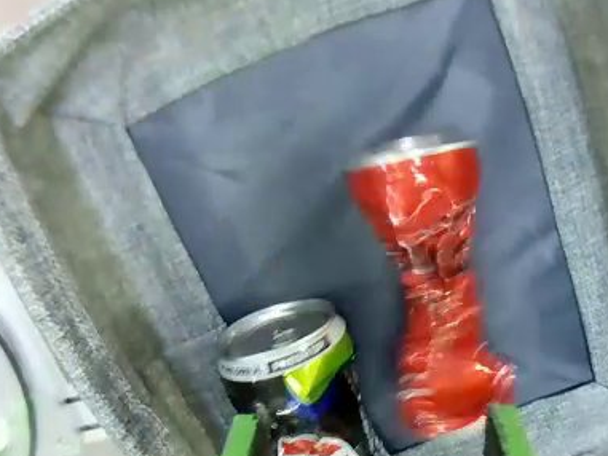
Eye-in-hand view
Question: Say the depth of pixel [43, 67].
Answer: 7.3 in

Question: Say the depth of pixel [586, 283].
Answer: 9.7 in

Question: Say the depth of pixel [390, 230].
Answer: 7.7 in

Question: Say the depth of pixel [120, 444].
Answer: 7.8 in

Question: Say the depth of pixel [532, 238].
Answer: 9.6 in

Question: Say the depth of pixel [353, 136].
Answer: 9.3 in

